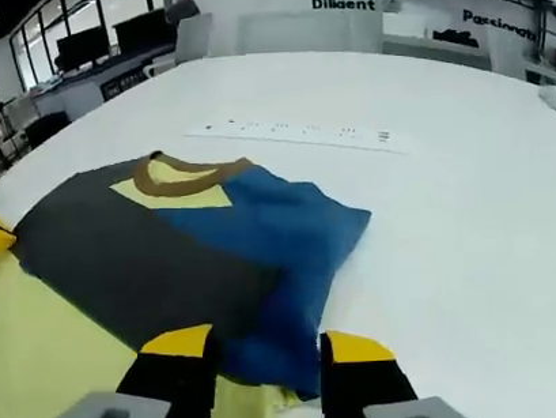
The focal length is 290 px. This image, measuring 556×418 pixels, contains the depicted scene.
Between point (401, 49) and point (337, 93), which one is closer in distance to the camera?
point (337, 93)

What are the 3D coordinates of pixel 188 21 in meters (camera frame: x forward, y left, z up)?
(1.815, 0.688, 1.474)

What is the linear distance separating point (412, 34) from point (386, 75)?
1.367 meters

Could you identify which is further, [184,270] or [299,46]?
[299,46]

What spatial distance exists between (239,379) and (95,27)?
10.394 feet

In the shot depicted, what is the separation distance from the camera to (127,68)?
1.788 meters

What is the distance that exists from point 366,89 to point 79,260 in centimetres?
48.3

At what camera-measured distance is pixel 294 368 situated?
0.121m

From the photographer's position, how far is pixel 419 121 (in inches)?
13.21

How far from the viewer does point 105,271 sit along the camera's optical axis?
0.182m

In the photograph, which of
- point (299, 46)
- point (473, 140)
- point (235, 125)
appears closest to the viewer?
point (473, 140)

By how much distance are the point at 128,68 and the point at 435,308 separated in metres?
2.355

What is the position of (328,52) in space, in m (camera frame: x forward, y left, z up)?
(0.765, -0.158, 0.471)

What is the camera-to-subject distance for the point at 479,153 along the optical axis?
0.266 meters

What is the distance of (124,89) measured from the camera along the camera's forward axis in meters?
1.815

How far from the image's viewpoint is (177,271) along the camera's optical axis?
178 millimetres

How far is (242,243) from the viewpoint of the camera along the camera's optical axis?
19.4cm

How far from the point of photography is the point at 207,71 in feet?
2.357

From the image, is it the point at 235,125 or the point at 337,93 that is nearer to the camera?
the point at 235,125

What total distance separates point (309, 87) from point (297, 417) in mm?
485

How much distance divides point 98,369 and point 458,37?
2.159 m

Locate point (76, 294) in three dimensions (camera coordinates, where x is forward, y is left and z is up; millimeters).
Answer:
(166, 147, -65)

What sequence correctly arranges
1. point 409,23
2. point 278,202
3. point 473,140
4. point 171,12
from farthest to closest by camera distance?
1. point 171,12
2. point 409,23
3. point 473,140
4. point 278,202
